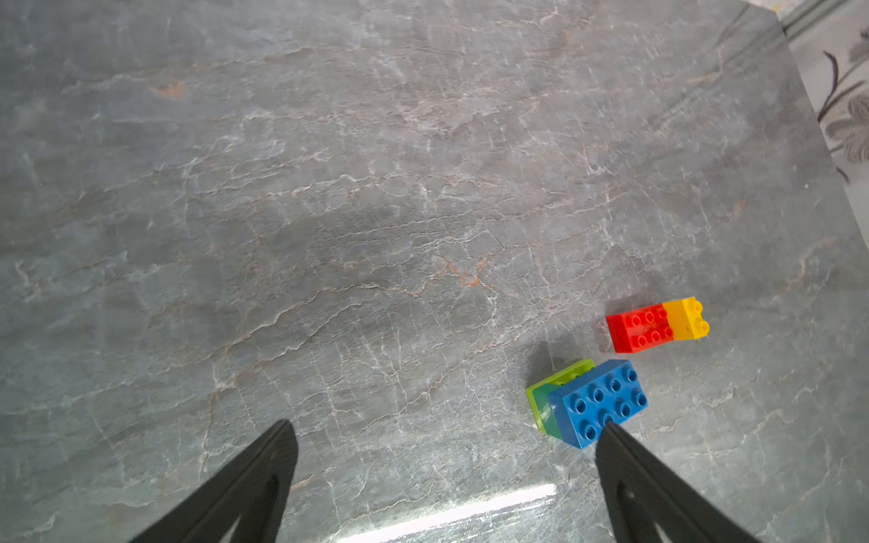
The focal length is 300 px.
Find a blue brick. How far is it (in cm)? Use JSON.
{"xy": [602, 397], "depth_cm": 20.3}
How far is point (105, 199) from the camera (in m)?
0.19
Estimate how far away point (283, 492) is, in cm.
8.8
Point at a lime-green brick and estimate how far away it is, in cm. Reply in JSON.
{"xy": [538, 391], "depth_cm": 22.6}
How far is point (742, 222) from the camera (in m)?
0.35
